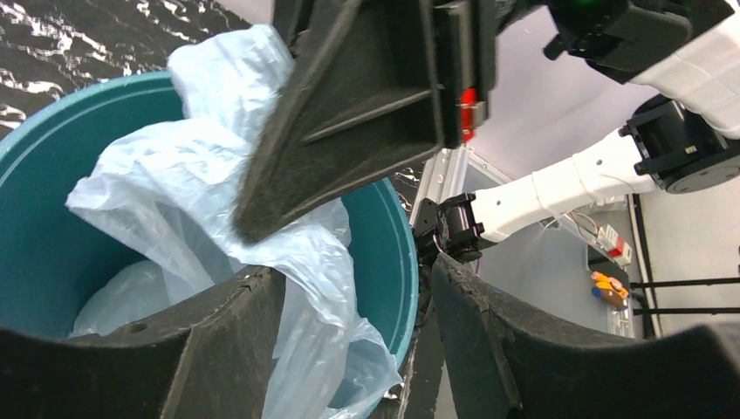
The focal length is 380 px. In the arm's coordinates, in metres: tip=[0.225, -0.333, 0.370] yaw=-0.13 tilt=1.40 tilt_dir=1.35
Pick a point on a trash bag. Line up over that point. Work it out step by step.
Trash bag: pixel (155, 195)
Where the gripper would land: (214, 362)
Offset right in the picture ≈ -0.073 m
Offset up in the picture ≈ 0.005 m
Picture right, in the arm's axes = (cos(yaw), sin(yaw)) = (cos(-0.13), sin(-0.13)) = (0.992, -0.130)
Picture up, in the arm's axes = (-sin(yaw), cos(yaw)) = (0.130, 0.992)
Move = offset right * picture right + offset up * picture up = -0.073 * (0.992, -0.130) + 0.005 * (0.130, 0.992) = (-0.072, 0.014) m
New position = tip + move = (0.225, -0.333) + (-0.072, 0.014) = (0.153, -0.319) m
Distance to move = sqrt((-0.072)^2 + 0.014^2) = 0.073 m
Lined up before moving (within 0.02 m)? 0.073 >= 0.02, so no
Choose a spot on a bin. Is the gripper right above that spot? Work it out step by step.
Bin: pixel (60, 257)
Where the gripper would land: (214, 362)
Offset right in the picture ≈ -0.136 m
Offset up in the picture ≈ 0.041 m
Picture right, in the arm's axes = (cos(yaw), sin(yaw)) = (cos(-0.13), sin(-0.13)) = (0.992, -0.130)
Picture up, in the arm's axes = (-sin(yaw), cos(yaw)) = (0.130, 0.992)
Move = offset right * picture right + offset up * picture up = -0.136 * (0.992, -0.130) + 0.041 * (0.130, 0.992) = (-0.130, 0.058) m
New position = tip + move = (0.225, -0.333) + (-0.130, 0.058) = (0.095, -0.275) m
Distance to move = sqrt((-0.130)^2 + 0.058^2) = 0.142 m
Lined up (within 0.02 m)? 0.142 >= 0.02, so no
